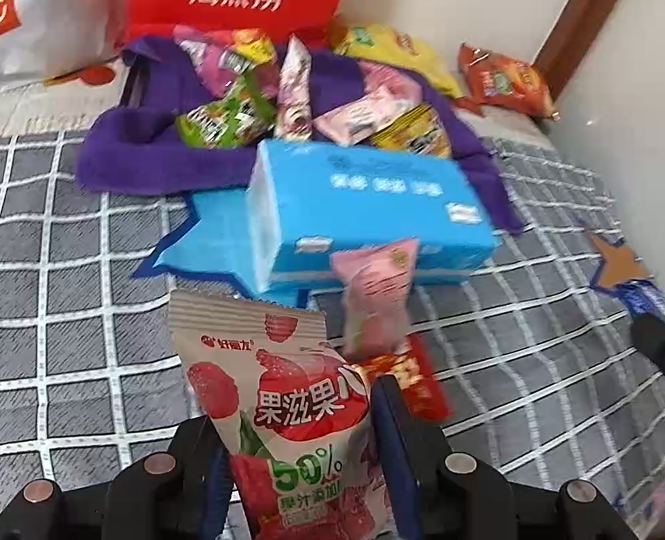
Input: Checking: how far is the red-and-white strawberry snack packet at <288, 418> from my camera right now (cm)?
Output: Somewhere near 9.1 centimeters.
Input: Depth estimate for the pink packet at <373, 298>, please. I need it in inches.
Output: Looks like 9.1 inches.
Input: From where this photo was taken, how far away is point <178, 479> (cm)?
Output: It's about 6.9 centimeters away.
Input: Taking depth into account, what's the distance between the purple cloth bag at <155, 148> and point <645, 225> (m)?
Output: approx 0.677 meters
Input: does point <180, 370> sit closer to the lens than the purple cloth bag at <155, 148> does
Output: Yep.
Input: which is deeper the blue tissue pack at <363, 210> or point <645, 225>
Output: That would be point <645, 225>.
